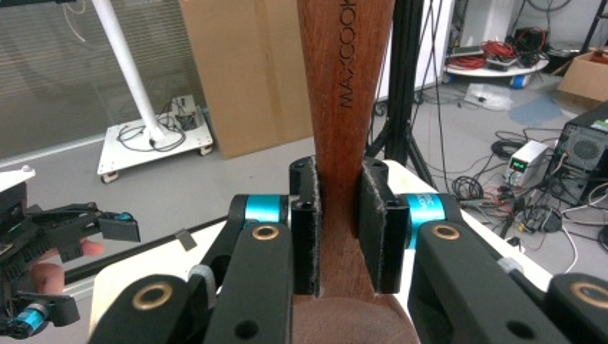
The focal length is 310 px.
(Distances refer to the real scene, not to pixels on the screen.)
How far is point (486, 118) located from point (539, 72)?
1033 mm

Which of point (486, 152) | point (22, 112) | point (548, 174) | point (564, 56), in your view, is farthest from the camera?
point (564, 56)

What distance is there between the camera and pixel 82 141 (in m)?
2.278

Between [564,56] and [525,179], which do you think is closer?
[525,179]

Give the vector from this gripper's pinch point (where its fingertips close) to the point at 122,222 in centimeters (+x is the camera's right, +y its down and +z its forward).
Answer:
(-19.0, 4.5, 19.7)

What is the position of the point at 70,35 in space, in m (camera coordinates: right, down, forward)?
(-1.455, -0.852, 1.931)

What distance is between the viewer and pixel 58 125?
216.9cm

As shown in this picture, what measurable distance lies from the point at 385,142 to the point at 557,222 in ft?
2.534

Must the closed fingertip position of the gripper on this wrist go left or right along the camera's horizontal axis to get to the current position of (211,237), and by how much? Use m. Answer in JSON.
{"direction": "left", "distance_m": 0.170}

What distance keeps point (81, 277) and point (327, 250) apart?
1.512 meters

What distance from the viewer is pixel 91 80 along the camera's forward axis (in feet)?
6.916

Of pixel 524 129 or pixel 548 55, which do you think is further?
pixel 548 55

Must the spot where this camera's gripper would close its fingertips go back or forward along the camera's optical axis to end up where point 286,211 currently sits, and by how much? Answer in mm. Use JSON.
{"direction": "back", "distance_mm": 29}

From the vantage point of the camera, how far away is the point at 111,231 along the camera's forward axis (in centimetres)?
31.3

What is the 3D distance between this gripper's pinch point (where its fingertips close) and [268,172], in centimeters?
166.5

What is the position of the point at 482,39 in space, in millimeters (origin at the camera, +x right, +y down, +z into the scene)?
(1459, -1079, 2529)

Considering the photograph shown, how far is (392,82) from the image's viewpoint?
4.316 feet

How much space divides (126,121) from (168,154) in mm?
736

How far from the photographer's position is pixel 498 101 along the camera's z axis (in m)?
2.220

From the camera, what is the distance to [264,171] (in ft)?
5.855

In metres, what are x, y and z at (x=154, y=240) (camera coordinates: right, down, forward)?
(-0.678, 0.311, 1.405)

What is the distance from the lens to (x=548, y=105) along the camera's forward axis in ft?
7.014

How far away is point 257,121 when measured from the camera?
1.859 m

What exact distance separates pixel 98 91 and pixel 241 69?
1.203 m

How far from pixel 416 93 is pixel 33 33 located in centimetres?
253.3

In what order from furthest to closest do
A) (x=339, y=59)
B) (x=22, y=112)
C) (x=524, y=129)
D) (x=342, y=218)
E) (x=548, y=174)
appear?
(x=22, y=112), (x=524, y=129), (x=548, y=174), (x=342, y=218), (x=339, y=59)

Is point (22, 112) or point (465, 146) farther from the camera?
point (22, 112)
